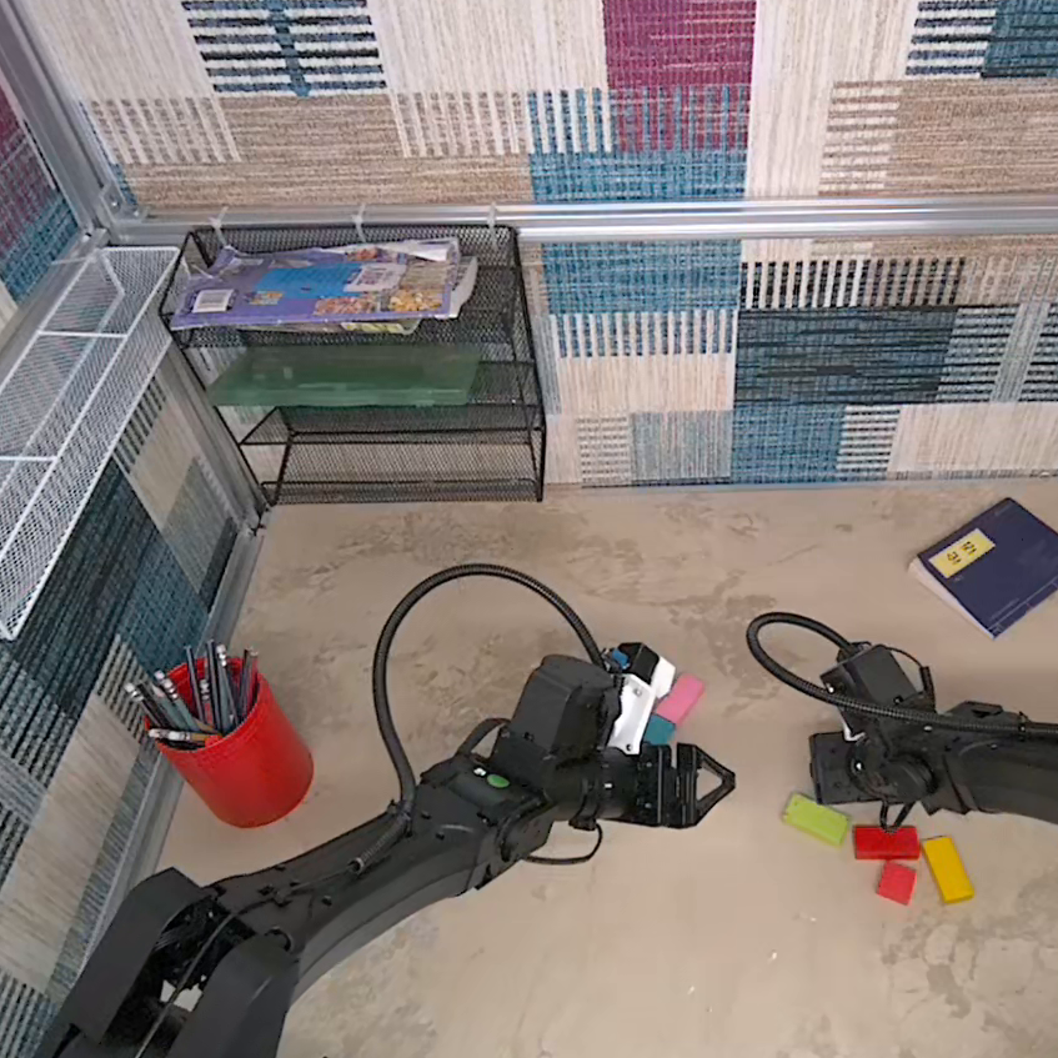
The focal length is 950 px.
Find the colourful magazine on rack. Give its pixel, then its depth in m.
(389, 285), 0.843 m
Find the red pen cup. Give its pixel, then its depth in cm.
(211, 718), 90.3 cm
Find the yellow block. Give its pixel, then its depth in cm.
(952, 876), 90.2 cm
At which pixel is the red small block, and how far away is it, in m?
(897, 882), 0.905 m
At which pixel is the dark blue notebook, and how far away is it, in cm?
(1004, 561), 114.8 cm
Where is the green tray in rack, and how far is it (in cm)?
(386, 376), 102.9 cm
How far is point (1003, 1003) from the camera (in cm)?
83.9
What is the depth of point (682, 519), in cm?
120.9
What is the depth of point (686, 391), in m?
1.165
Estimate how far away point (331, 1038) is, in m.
0.824
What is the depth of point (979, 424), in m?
1.212
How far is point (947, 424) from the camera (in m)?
1.212
